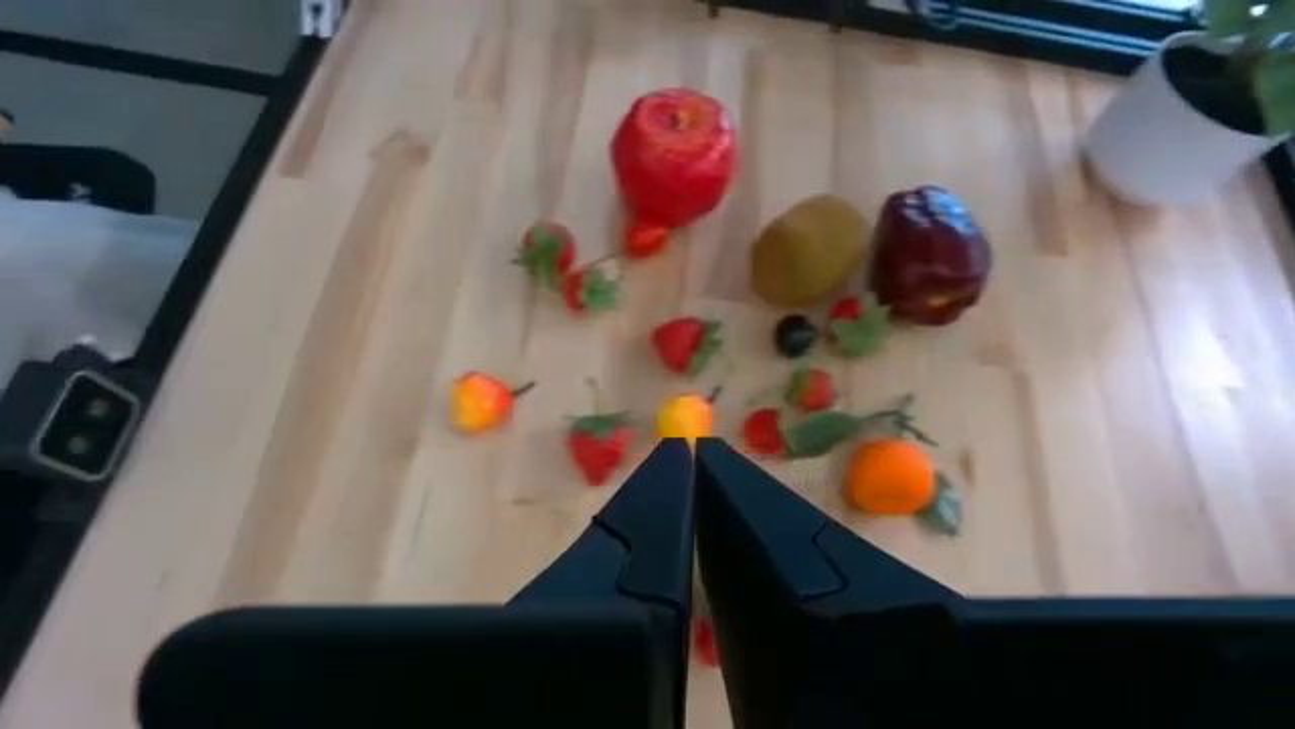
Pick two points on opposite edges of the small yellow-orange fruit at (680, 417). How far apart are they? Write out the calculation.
Actual span ≈ 2.9 cm
Opposite edges: (658, 417), (713, 417)
Span in pixels = 713 - 658 = 55 px
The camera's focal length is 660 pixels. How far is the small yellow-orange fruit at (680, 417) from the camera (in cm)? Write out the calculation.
Depth = focal length × actual span / span in pixels = 660 × 2.9 / 55 = 34.8 cm
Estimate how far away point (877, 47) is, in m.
0.53
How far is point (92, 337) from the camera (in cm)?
36.8
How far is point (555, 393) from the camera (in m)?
0.37
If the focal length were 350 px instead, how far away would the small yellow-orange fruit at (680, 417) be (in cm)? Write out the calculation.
Depth = focal length × actual span / span in pixels = 350 × 2.9 / 55 = 18.5 cm
